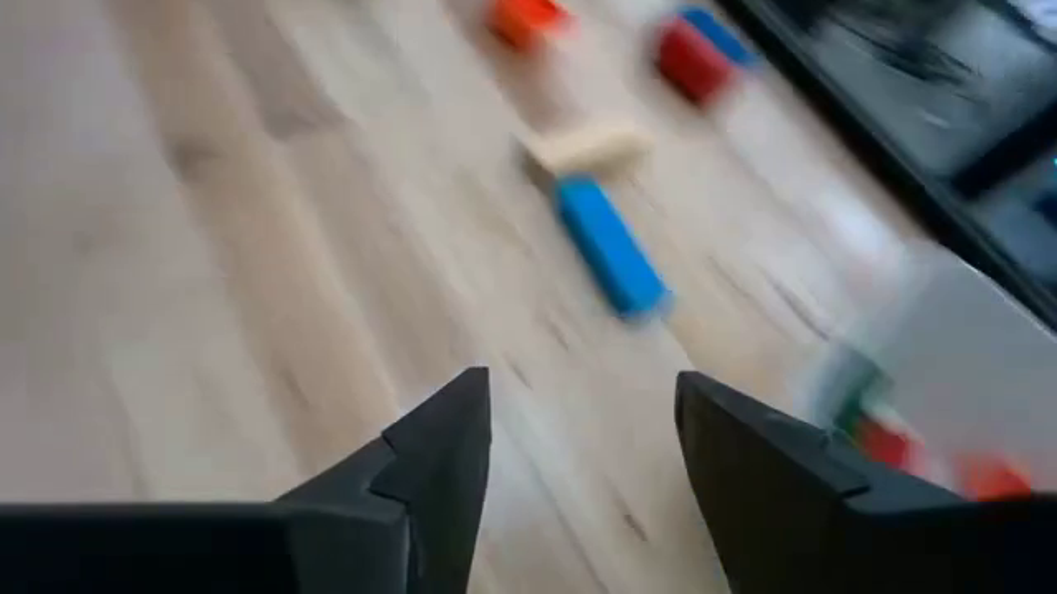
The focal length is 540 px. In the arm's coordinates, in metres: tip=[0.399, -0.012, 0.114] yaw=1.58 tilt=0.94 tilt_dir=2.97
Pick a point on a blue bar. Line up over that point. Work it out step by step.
Blue bar: at (613, 248)
Where the gripper would land: (491, 503)
Offset right in the picture ~ 0.052 m
Offset up in the picture ~ 0.118 m
Picture right, in the arm's axes = (cos(yaw), sin(yaw)) = (cos(1.58), sin(1.58)) = (-0.009, 1.000)
Picture up, in the arm's axes = (-sin(yaw), cos(yaw)) = (-1.000, -0.009)
Move = offset right * picture right + offset up * picture up = 0.052 * (-0.009, 1.000) + 0.118 * (-1.000, -0.009) = (-0.118, 0.051) m
New position = tip + move = (0.399, -0.012) + (-0.118, 0.051) = (0.281, 0.039) m
Distance to move = sqrt((-0.118)**2 + 0.051**2) = 0.129 m
Already lined up (within 0.02 m)? 0.129 >= 0.02, so no
